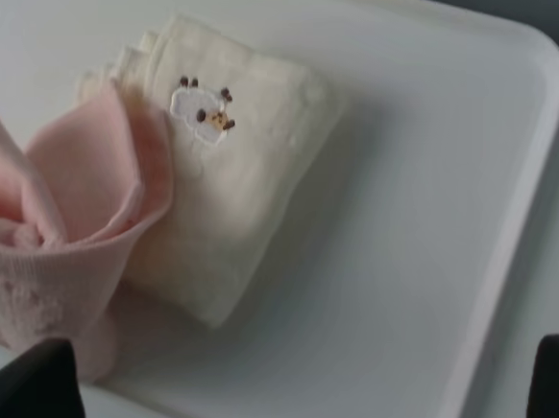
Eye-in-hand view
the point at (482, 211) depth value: 30.7 centimetres
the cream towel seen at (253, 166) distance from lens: 29.2 centimetres
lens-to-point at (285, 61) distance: 29.7 centimetres
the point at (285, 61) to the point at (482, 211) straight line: 13.0 centimetres
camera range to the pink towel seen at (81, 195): 29.0 centimetres
